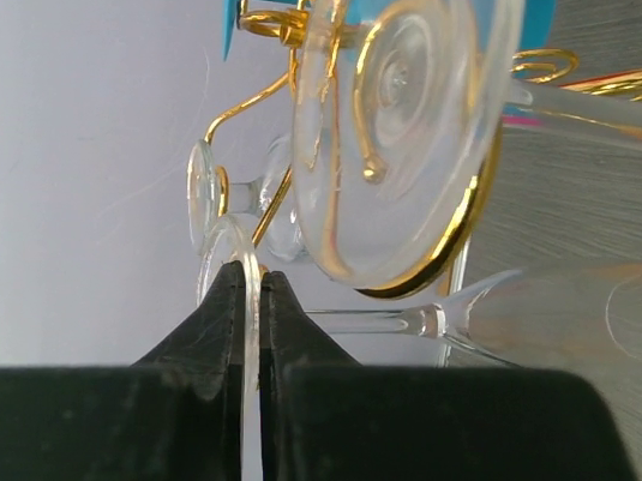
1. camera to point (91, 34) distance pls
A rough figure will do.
476 millimeters
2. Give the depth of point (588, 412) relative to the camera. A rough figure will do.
35 millimeters
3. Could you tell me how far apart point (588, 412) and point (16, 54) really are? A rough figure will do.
549 millimeters
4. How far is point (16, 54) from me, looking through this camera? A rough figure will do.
453 millimeters
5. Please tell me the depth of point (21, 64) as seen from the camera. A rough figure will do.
457 millimeters
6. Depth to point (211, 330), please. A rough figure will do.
96 millimeters
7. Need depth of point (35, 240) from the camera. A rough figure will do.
495 millimeters
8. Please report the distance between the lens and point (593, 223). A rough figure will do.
453 millimeters
